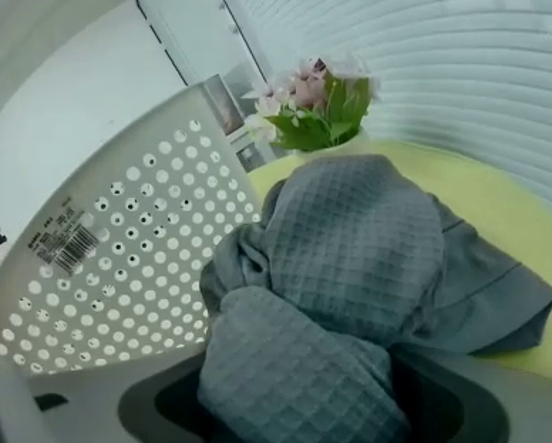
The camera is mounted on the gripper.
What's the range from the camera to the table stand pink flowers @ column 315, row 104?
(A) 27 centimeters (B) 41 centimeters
(A) 27 centimeters
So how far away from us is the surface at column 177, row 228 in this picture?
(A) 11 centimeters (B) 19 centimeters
(B) 19 centimeters
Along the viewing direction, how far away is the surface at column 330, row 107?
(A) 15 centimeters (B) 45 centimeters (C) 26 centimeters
(C) 26 centimeters
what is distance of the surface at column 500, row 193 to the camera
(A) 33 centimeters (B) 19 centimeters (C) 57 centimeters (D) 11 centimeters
(B) 19 centimeters
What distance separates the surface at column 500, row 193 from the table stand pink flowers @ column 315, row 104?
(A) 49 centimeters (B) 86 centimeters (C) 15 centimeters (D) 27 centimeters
(D) 27 centimeters
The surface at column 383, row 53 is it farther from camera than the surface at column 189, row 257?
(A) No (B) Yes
(B) Yes
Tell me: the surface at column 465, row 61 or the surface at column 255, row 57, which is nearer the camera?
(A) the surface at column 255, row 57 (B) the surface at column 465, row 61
(B) the surface at column 465, row 61
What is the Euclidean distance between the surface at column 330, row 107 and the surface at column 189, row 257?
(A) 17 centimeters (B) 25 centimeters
(B) 25 centimeters
